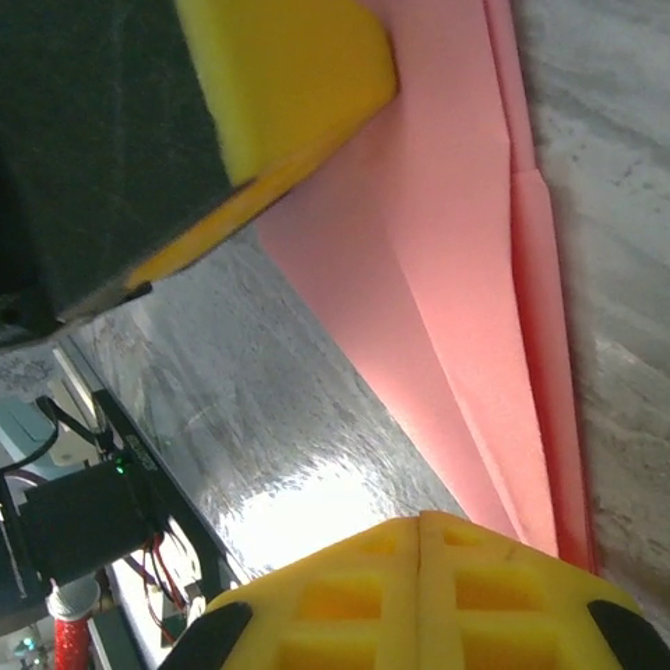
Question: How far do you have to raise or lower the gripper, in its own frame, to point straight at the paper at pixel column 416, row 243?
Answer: Up 4.2 cm

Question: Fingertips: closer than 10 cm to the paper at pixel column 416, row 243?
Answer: Yep

